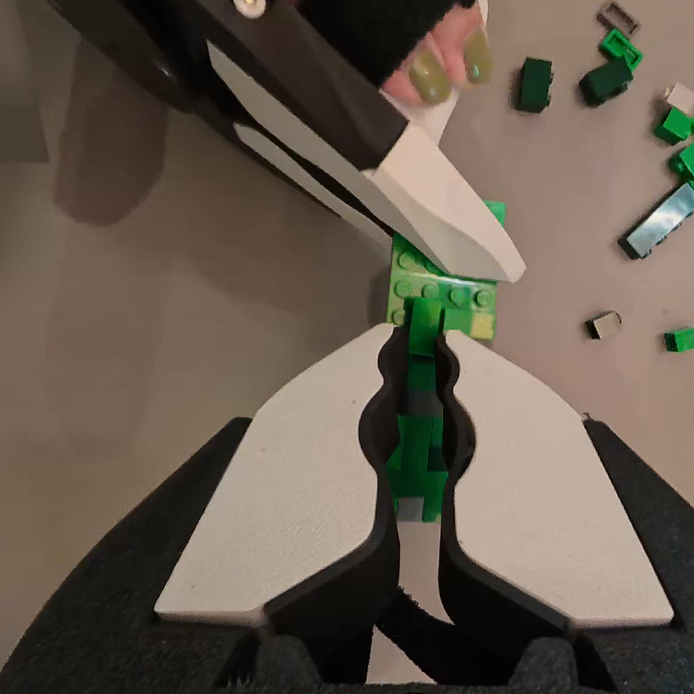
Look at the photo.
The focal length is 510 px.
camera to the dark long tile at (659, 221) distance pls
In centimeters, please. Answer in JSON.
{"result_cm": 18.4}
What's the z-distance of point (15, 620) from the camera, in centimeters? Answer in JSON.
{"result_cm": 21.9}
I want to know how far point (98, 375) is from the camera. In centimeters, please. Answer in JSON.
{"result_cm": 21.3}
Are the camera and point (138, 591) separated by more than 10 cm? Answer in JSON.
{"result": false}
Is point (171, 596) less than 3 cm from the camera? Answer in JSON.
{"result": false}
